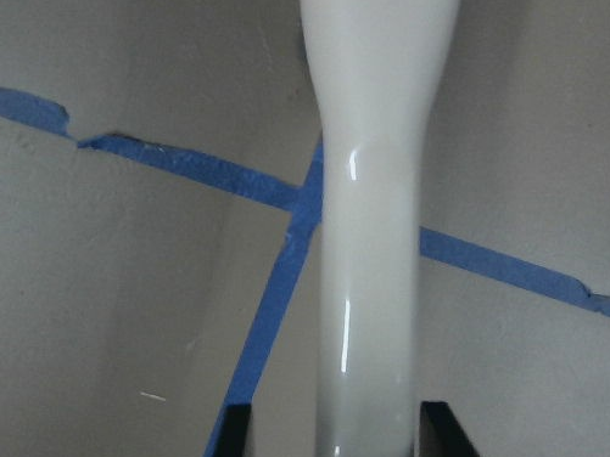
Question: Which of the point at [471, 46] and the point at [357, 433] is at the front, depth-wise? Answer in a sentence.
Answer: Between the point at [357, 433] and the point at [471, 46], the nearer to the camera turns out to be the point at [357, 433].

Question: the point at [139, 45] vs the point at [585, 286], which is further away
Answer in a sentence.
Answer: Comparing the point at [139, 45] with the point at [585, 286], the object at greater depth is the point at [585, 286].

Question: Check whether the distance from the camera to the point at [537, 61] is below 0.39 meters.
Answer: yes

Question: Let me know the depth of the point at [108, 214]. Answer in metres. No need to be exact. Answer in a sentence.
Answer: The distance between the lens and the point at [108, 214] is 0.19 meters.

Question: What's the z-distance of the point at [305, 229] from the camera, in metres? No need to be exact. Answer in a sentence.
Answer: The camera sees the point at [305, 229] at a depth of 0.20 meters.

